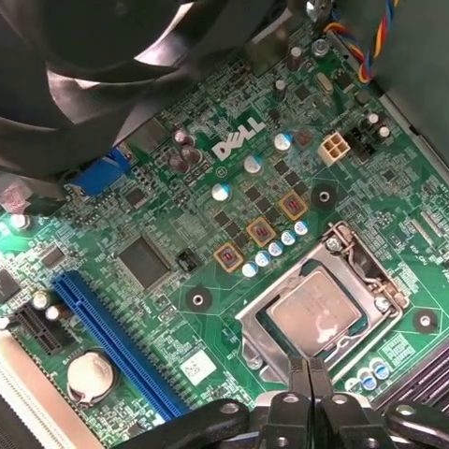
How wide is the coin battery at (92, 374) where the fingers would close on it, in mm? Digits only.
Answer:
22
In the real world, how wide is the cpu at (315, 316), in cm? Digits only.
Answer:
3.2
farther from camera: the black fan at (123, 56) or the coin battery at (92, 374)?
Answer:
coin battery
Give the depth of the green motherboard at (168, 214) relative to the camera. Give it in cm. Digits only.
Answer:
16.5
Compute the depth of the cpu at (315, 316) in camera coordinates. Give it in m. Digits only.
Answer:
0.160
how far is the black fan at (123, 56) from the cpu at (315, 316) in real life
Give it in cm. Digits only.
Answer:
12.0
